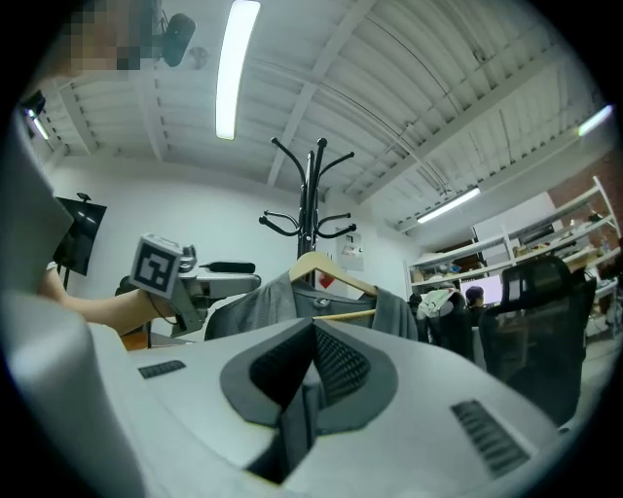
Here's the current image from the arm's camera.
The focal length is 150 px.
Which sits closer to the camera, the point at (x=449, y=245) or the point at (x=198, y=228), in this frame? point at (x=198, y=228)
Compute the depth of the point at (x=275, y=243) in camera coordinates. Measure in metres. Roughly is fine. 1.8
I need to know: is the point at (x=228, y=231) over 1 m from the camera? yep
distance from camera to the point at (x=258, y=229) in metres? Roughly is fine. 1.7
Which one is less deep in the scene, the point at (x=414, y=124) or the point at (x=324, y=193)? point at (x=414, y=124)
Length of the straight line joining the point at (x=324, y=193) and the point at (x=275, y=243) in metres? Roughly is fine. 1.3
